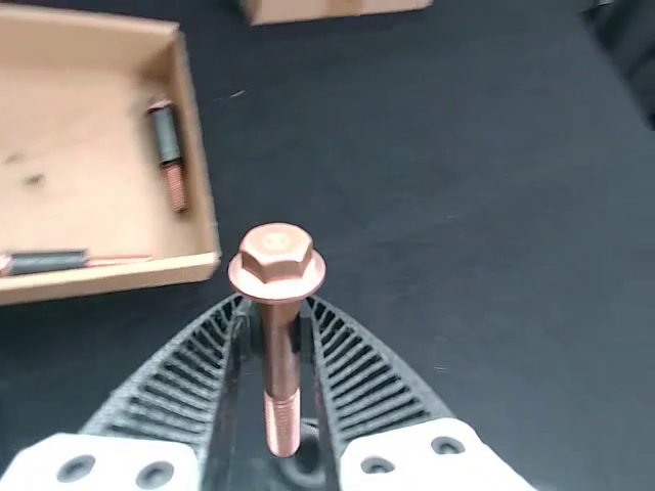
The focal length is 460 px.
the spot at (551, 374) depth from viewpoint: 363 millimetres
camera range to the copper bolt at (277, 261): 106 millimetres
viewer distance to the spot at (81, 216): 260 millimetres
farther one between the spot at (555, 44) and the spot at (74, 351): The spot at (555, 44)
the spot at (357, 394) z-depth: 90 millimetres
